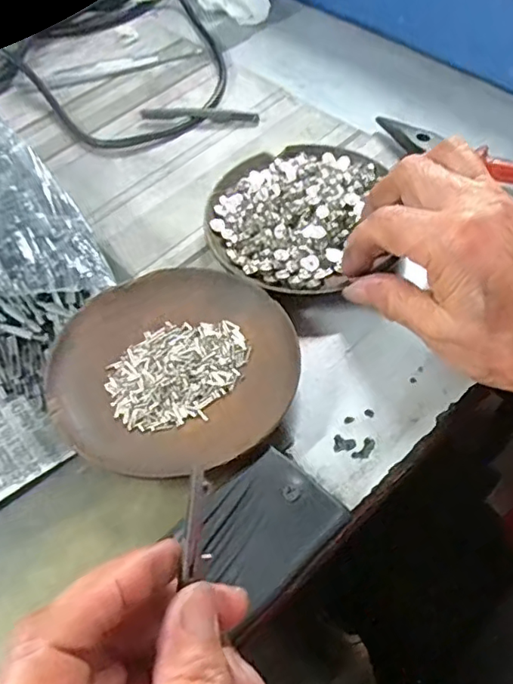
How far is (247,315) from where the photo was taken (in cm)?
28.4

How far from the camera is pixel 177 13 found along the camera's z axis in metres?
0.48

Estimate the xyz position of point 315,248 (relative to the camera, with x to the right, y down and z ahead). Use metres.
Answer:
(0.032, -0.049, 0.304)

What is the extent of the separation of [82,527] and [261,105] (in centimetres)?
30.8

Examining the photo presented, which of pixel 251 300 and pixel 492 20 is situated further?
pixel 492 20

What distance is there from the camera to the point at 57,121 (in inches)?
16.40

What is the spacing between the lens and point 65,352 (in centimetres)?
27.2

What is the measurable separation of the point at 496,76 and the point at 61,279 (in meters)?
0.33

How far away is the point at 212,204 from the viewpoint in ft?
1.09

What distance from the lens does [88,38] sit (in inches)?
18.63

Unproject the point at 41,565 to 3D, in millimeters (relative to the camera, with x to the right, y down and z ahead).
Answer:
(-88, 93, 226)

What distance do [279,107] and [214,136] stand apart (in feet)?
0.18

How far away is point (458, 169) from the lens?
9.97 inches

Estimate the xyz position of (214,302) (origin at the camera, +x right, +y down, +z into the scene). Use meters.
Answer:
(-0.021, -0.019, 0.292)

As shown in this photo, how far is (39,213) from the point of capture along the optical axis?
323 millimetres

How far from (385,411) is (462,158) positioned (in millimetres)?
119

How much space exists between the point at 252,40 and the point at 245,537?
0.40 meters

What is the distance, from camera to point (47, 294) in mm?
301

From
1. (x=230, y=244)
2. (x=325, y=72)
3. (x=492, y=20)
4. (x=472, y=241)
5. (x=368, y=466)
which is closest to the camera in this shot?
(x=472, y=241)

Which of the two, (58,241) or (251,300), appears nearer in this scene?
(251,300)

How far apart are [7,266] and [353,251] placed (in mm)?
177

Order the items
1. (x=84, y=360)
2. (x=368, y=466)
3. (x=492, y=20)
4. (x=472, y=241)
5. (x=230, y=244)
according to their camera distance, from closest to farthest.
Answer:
(x=472, y=241) → (x=368, y=466) → (x=84, y=360) → (x=230, y=244) → (x=492, y=20)

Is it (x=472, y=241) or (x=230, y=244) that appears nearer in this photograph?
(x=472, y=241)
